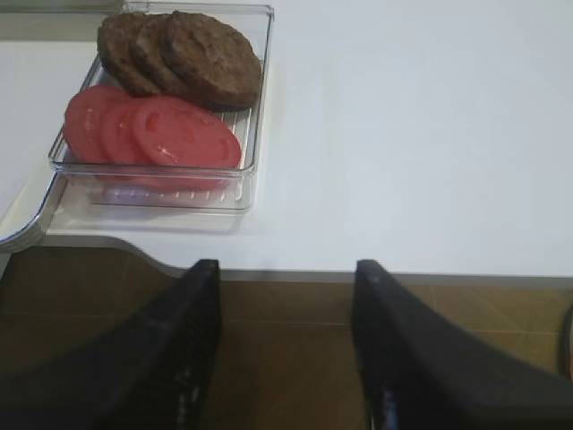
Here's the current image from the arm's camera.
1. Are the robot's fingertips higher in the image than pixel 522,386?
yes
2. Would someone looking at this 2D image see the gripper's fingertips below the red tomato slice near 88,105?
yes
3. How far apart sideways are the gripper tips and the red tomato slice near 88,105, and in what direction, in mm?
left by 136 millimetres
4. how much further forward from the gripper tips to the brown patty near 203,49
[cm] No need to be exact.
26 centimetres
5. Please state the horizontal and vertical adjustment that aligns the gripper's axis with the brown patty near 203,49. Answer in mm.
left by 65 millimetres, then up by 52 millimetres
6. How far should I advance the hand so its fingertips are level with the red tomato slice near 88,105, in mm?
201 millimetres
